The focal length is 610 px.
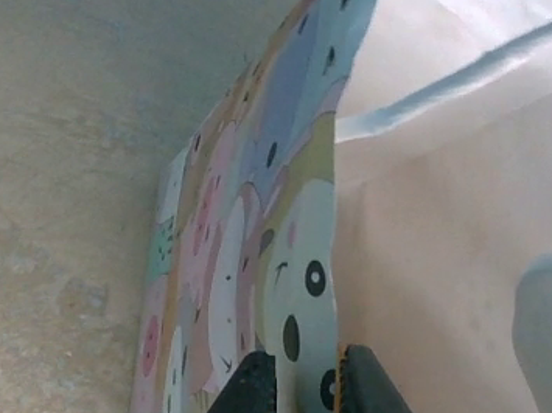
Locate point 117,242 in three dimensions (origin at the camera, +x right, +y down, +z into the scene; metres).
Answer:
(-0.088, 0.020, 0.345)

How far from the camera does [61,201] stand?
13.31 inches

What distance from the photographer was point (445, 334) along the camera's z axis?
0.910 ft

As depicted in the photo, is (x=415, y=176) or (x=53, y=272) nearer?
(x=415, y=176)

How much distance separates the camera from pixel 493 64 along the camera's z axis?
179mm

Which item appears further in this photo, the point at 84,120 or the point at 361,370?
the point at 84,120

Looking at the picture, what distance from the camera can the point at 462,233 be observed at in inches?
10.80

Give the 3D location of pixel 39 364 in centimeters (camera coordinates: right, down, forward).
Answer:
(-11.9, 7.9, 31.7)

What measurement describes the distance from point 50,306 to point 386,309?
17.4 centimetres

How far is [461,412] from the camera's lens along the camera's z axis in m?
0.258

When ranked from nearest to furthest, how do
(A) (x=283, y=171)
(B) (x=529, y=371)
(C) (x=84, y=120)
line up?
(A) (x=283, y=171) < (B) (x=529, y=371) < (C) (x=84, y=120)

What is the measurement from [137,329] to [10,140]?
12.4cm

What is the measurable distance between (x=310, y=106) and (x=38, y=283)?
0.241m

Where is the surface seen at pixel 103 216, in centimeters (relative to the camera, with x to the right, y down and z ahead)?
(-9.6, 0.5, 34.5)

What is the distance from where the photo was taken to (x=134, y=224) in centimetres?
35.0

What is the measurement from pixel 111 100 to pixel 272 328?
0.892 feet

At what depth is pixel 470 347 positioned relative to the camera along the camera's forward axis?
26.5cm

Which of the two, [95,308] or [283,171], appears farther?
[95,308]

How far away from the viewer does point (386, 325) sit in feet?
1.011

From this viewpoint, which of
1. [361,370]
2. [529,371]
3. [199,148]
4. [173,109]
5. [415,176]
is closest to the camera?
[361,370]

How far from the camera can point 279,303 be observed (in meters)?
0.121

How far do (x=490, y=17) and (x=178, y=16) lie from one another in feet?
0.888

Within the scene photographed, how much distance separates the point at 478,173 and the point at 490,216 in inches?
0.77
